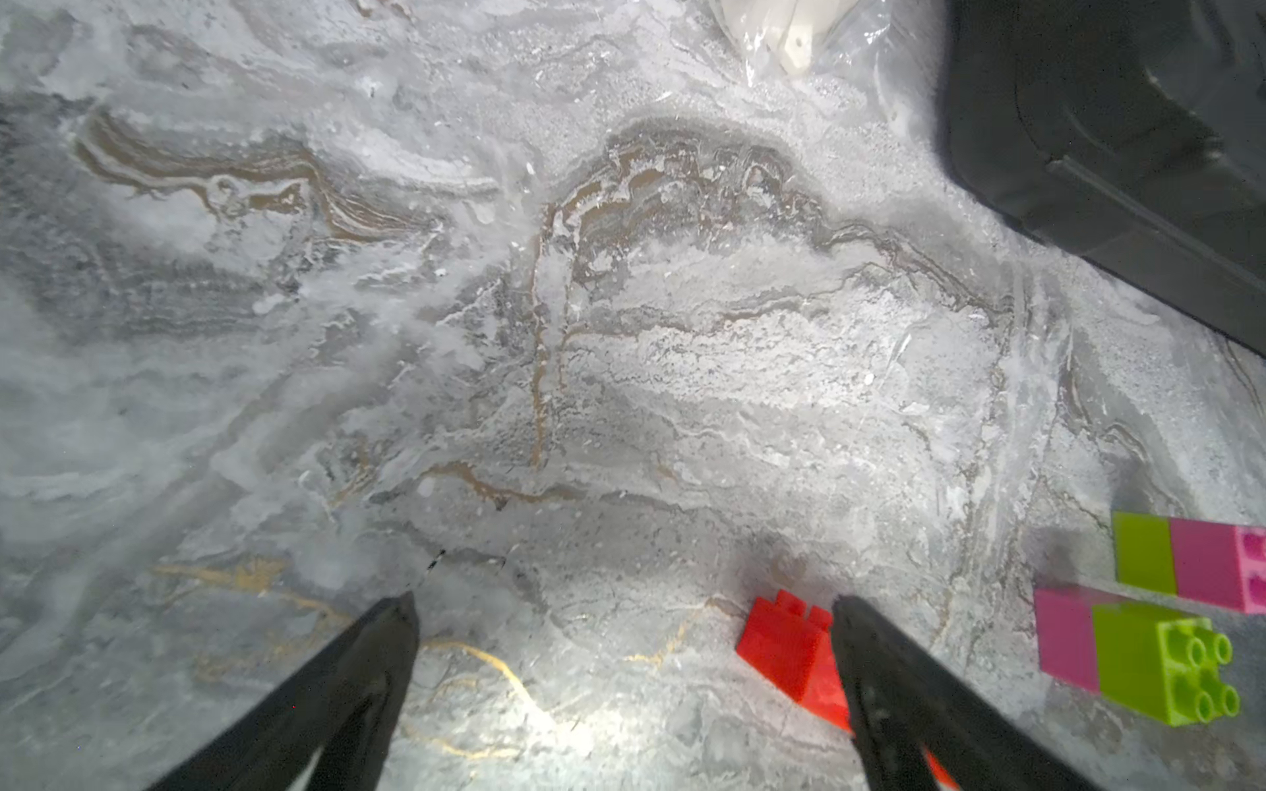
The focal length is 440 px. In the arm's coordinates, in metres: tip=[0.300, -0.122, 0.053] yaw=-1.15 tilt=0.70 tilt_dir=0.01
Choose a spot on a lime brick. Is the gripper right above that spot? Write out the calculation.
Lime brick: at (1145, 550)
Spot straight below the gripper: (577, 573)
Gap right in the picture ≈ 0.260 m
Gap up in the picture ≈ -0.007 m (measured in the arm's xy plane; from this camera angle, the point appears above the landing spot)
Picture right, in the arm's axes = (cos(yaw), sin(yaw)) = (cos(-1.15), sin(-1.15)) = (0.408, -0.913)
Picture up, in the arm's axes = (-sin(yaw), cos(yaw)) = (0.913, 0.408)
Move = gap right × picture right + gap up × picture up = 0.260 × (0.408, -0.913) + (-0.007) × (0.913, 0.408) = (0.100, -0.240) m
Goal = tip + move = (0.300, -0.122) + (0.100, -0.240) = (0.400, -0.362) m
Distance to move = √(0.100² + (-0.240)²) = 0.260 m
Lined up (within 0.02 m)? 0.260 ≥ 0.02, so no
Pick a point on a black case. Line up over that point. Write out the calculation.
Black case: at (1105, 119)
Spot straight below the gripper: (577, 573)
Gap right in the picture ≈ 0.171 m
Gap up in the picture ≈ 0.143 m
Picture right, in the arm's axes = (cos(yaw), sin(yaw)) = (cos(-1.15), sin(-1.15)) = (0.408, -0.913)
Picture up, in the arm's axes = (-sin(yaw), cos(yaw)) = (0.913, 0.408)
Move = gap right × picture right + gap up × picture up = 0.171 × (0.408, -0.913) + 0.143 × (0.913, 0.408) = (0.200, -0.098) m
Goal = tip + move = (0.300, -0.122) + (0.200, -0.098) = (0.500, -0.220) m
Distance to move = √(0.200² + (-0.098)²) = 0.223 m
Lined up to begin with (within 0.02 m)? 0.223 ≥ 0.02, so no
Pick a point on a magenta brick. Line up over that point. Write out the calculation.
Magenta brick: at (1061, 605)
Spot straight below the gripper: (577, 573)
Gap right in the picture ≈ 0.202 m
Gap up in the picture ≈ -0.025 m
Picture right, in the arm's axes = (cos(yaw), sin(yaw)) = (cos(-1.15), sin(-1.15)) = (0.408, -0.913)
Picture up, in the arm's axes = (-sin(yaw), cos(yaw)) = (0.913, 0.408)
Move = gap right × picture right + gap up × picture up = 0.202 × (0.408, -0.913) + (-0.025) × (0.913, 0.408) = (0.060, -0.195) m
Goal = tip + move = (0.300, -0.122) + (0.060, -0.195) = (0.360, -0.317) m
Distance to move = √(0.060² + (-0.195)²) = 0.204 m
Lined up to begin with (within 0.02 m)? 0.204 ≥ 0.02, so no
